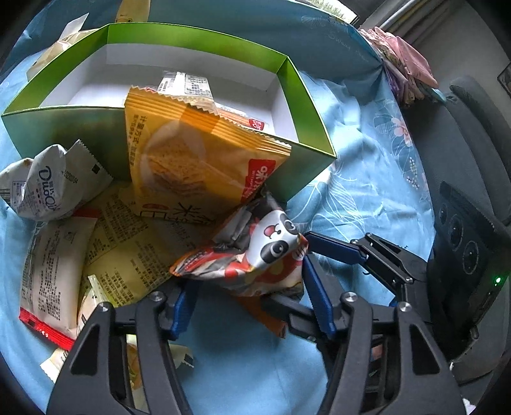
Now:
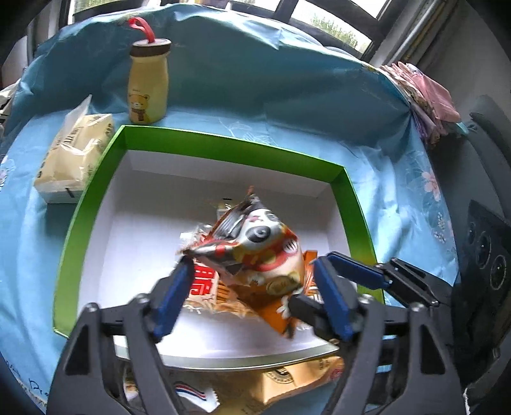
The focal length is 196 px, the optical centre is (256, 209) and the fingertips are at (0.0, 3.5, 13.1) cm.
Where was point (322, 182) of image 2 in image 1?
[270, 73]
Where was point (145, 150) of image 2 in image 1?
[120, 43]
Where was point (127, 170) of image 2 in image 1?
[101, 62]
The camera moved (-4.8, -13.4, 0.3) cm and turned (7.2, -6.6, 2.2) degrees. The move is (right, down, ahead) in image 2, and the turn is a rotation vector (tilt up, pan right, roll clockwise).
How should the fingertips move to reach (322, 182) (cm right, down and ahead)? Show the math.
In image 1: (270, 73)
Lens distortion: too large to triangulate
Depth ~ 25.5 cm
Right of the camera ~ 9.0 cm
Down from the camera ~ -3.6 cm
From the fingertips = (right, down, depth) - fingertips = (9.0, -3.6, 25.5) - (0.0, 3.5, 13.1) = (9.0, -7.1, 12.4) cm
Between the fingers? no
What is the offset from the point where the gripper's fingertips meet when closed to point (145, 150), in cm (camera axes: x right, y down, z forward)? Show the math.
In image 1: (120, 43)
Lens distortion: too large to triangulate
Depth ~ 19.0 cm
Right of the camera ~ -12.6 cm
Down from the camera ~ -6.7 cm
From the fingertips = (right, down, depth) - fingertips = (-12.6, -6.7, 19.0) - (0.0, 3.5, 13.1) = (-12.6, -10.2, 5.9) cm
Between the fingers? no
